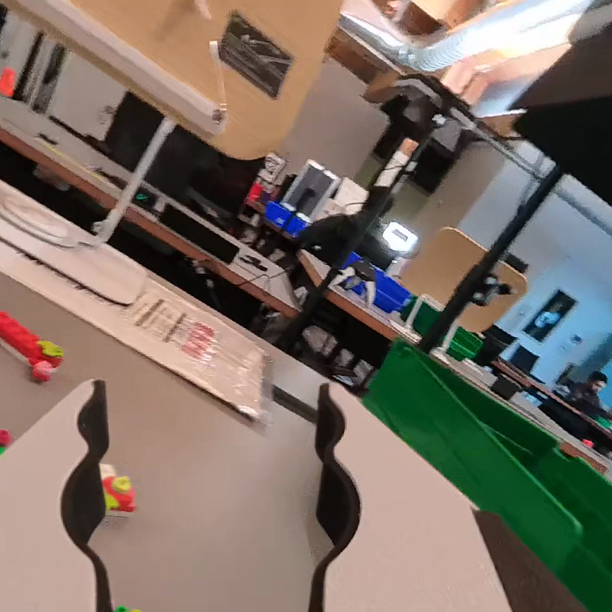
Query: I'm wondering how far point x=99, y=59 is from point x=102, y=255. Answer in inches. Reply in plain English.
Result: Best guess: 6.7 inches.
Query: Range to point x=258, y=328? Answer in inches. Reply in plain English.
Result: About 104.1 inches.
Query: camera to point x=99, y=59 distance pls
Answer in inches. Reply in plain English.
Result: Around 19.4 inches.
Query: how far point x=258, y=328 from point x=446, y=136
Answer in inches. Reply in plain English.
Result: approx 47.1 inches
